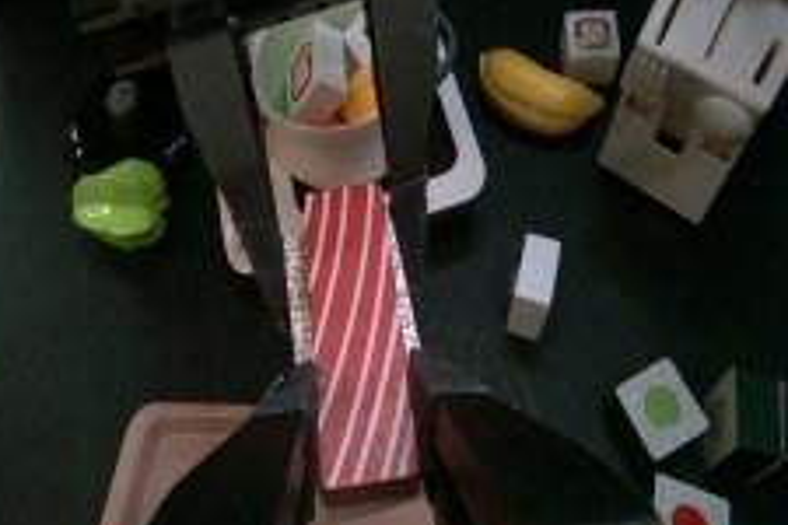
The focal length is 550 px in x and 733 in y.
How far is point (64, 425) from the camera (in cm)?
39.8
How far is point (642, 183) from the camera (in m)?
0.406
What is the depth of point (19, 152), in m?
0.514
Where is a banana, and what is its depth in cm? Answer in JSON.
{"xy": [541, 96], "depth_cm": 42.7}
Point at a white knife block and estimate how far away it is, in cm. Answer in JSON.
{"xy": [705, 19], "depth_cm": 30.2}
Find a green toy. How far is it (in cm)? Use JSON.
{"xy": [120, 201], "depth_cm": 42.8}
